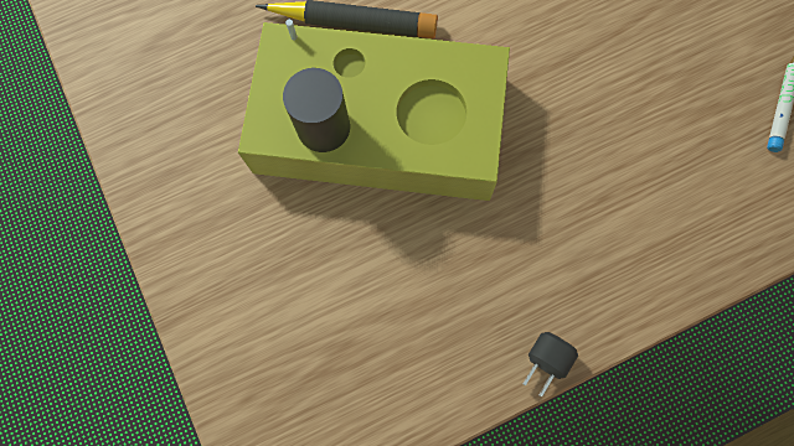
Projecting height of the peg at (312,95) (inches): 2.0
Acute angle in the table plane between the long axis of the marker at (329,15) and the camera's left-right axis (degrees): 8
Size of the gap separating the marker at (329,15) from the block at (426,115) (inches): 0.9
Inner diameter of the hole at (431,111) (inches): 1.9
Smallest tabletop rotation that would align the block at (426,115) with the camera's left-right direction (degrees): 7
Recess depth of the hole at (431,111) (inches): 0.4
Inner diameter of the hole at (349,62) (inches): 0.9
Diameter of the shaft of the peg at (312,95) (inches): 1.5
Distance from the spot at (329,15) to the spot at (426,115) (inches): 4.7
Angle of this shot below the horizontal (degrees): 75
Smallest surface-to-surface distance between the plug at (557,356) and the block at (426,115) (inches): 4.0
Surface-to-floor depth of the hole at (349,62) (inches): 0.3
